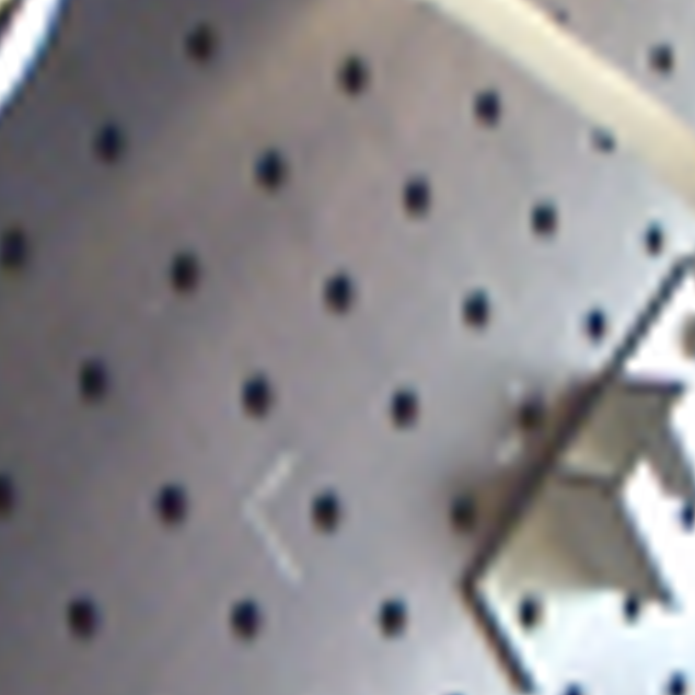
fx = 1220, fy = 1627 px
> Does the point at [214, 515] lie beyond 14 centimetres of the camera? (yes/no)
Yes
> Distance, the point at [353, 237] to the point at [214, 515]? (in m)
The 3D distance between the point at [353, 237] and the point at [214, 515] comes to 0.054 metres.
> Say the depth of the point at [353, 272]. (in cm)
The distance between the lens and the point at [353, 272] is 26.2 centimetres.
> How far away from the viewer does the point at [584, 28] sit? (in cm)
The depth of the point at [584, 28] is 28.9 centimetres.
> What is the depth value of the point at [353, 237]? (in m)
The point at [353, 237] lies at roughly 0.262 metres from the camera.
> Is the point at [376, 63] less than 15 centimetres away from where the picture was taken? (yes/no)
No
